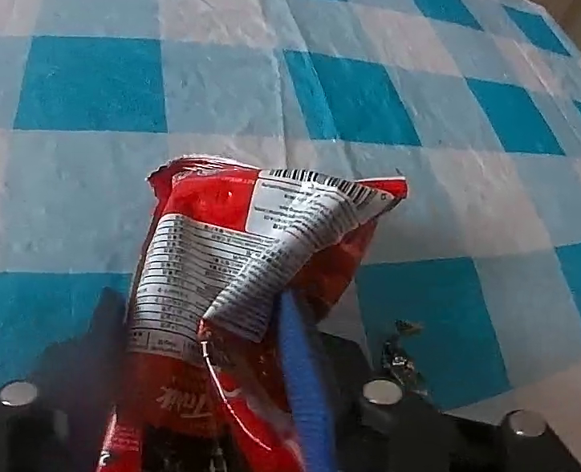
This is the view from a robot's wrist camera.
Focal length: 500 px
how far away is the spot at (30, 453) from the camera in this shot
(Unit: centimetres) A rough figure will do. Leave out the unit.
7

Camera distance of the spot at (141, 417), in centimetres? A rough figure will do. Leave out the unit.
10

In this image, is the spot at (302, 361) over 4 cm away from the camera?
Yes

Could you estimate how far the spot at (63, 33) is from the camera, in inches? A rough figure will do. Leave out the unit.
7

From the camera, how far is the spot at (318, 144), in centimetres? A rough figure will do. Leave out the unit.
20

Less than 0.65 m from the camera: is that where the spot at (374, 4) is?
Yes

